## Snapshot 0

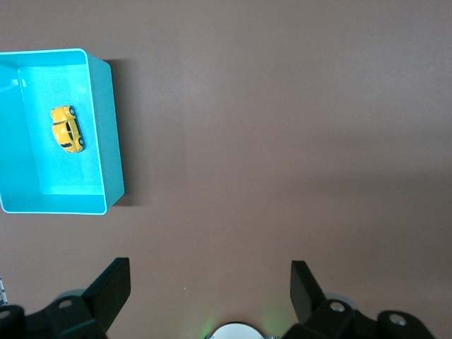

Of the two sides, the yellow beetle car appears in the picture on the left.
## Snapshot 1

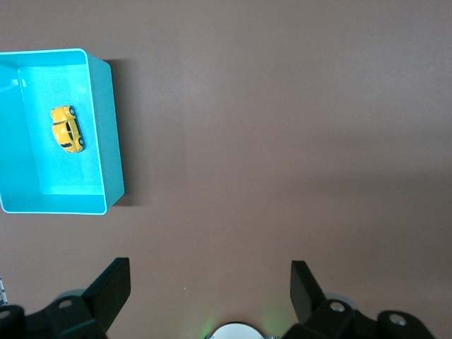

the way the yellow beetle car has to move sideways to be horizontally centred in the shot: right.
